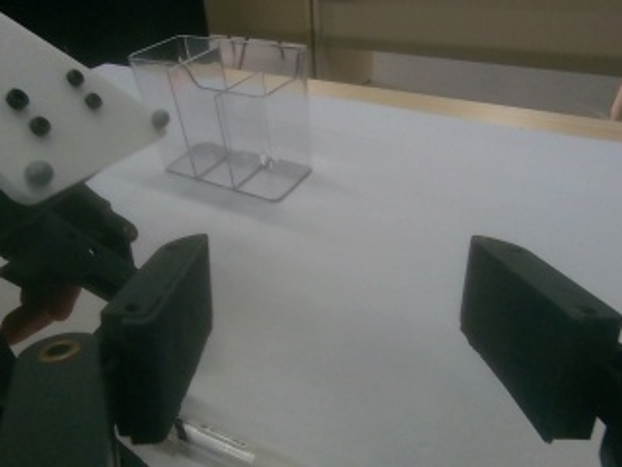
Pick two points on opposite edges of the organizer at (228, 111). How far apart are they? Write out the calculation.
Actual size ≈ 12.1 cm
Opposite edges: (220, 35), (220, 185)
Size in the image = 185 − 35 = 150 px
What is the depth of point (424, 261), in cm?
27.0
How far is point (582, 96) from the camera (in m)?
2.044
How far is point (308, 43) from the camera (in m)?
1.807
